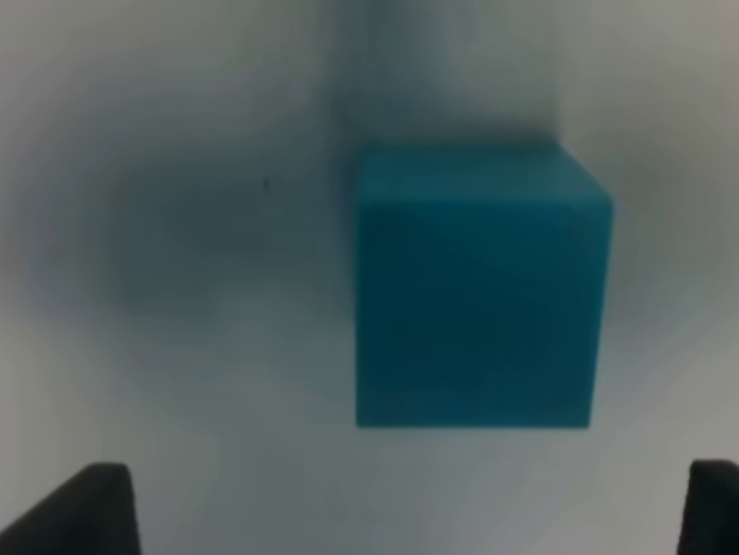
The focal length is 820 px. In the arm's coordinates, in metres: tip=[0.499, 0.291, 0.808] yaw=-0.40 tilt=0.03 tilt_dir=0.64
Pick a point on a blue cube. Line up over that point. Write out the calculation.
Blue cube: at (482, 241)
Spot straight below the gripper: (415, 417)
Error right in the picture: about 0.011 m
Error up in the picture: about 0.032 m
Picture right, in the arm's axes = (cos(yaw), sin(yaw)) = (cos(-0.40), sin(-0.40)) = (0.921, -0.389)
Picture up, in the arm's axes = (-sin(yaw), cos(yaw)) = (0.389, 0.921)
Move = error right * picture right + error up * picture up = 0.011 * (0.921, -0.389) + 0.032 * (0.389, 0.921) = (0.023, 0.025) m
New position = tip + move = (0.499, 0.291) + (0.023, 0.025) = (0.522, 0.316) m
Length of the move = sqrt(0.023^2 + 0.025^2) = 0.034 m
Lined up already (within 0.02 m)? 0.034 >= 0.02, so no
